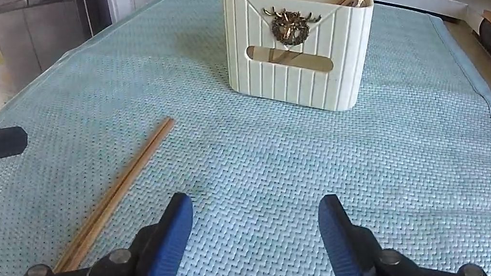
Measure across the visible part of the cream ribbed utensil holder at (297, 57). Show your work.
True size ≈ 15.4 cm
Opposite edges: (225, 28), (366, 50)
Size in pixels = sqrt((366 - 225)^2 + (50 - 28)^2) = 143 px
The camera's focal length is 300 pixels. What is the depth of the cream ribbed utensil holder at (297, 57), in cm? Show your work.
Distance = focal length * true size / size in pixels = 300 * 15.4 / 143 = 32.3 cm
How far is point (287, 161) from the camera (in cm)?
27.3
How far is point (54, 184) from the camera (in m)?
0.248
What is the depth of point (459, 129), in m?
0.306
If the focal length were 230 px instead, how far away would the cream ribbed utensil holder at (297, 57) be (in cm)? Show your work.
Distance = focal length * true size / size in pixels = 230 * 15.4 / 143 = 24.8 cm
